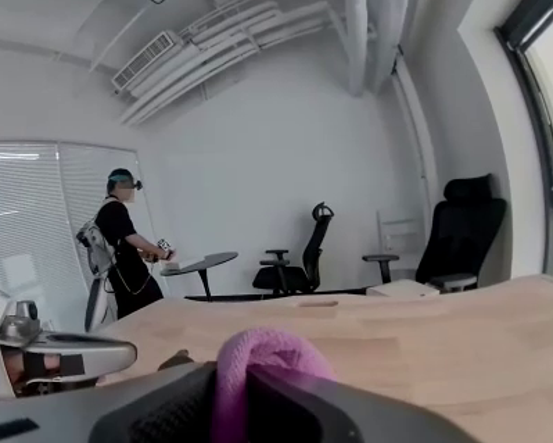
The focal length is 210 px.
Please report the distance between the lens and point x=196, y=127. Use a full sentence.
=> In this image, the depth of point x=196, y=127 is roughly 2434 mm.
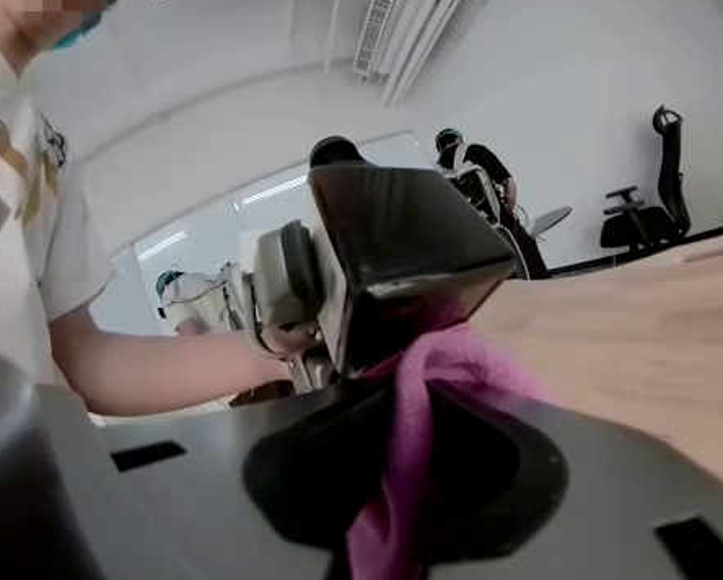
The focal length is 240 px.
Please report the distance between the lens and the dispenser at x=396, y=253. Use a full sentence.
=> In this image, the depth of the dispenser at x=396, y=253 is roughly 72 mm.
